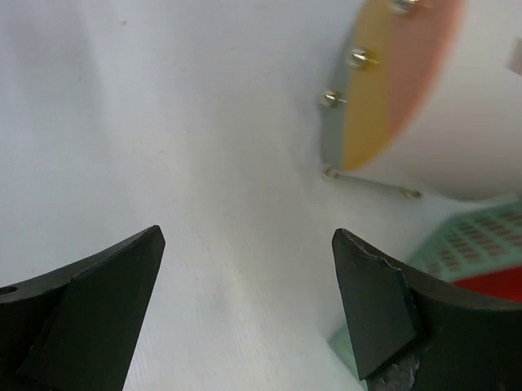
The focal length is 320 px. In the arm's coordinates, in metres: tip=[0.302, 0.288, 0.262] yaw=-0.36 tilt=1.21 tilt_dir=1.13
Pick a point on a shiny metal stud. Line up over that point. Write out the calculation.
Shiny metal stud: at (330, 97)
Going straight down, the gripper lands at: (213, 276)
Offset right in the picture ~ 0.135 m
Offset up in the picture ~ 0.226 m
Picture right, in the arm's axes = (cos(yaw), sin(yaw)) = (cos(-0.36), sin(-0.36)) = (0.936, -0.352)
Picture up, in the arm's axes = (-sin(yaw), cos(yaw)) = (0.352, 0.936)
Move = offset right * picture right + offset up * picture up = 0.135 * (0.936, -0.352) + 0.226 * (0.352, 0.936) = (0.206, 0.164) m
Goal = tip + move = (0.302, 0.288) + (0.206, 0.164) = (0.508, 0.452) m
Distance to move = sqrt(0.206**2 + 0.164**2) = 0.263 m
Lined up before the move (within 0.02 m)? 0.263 >= 0.02, so no
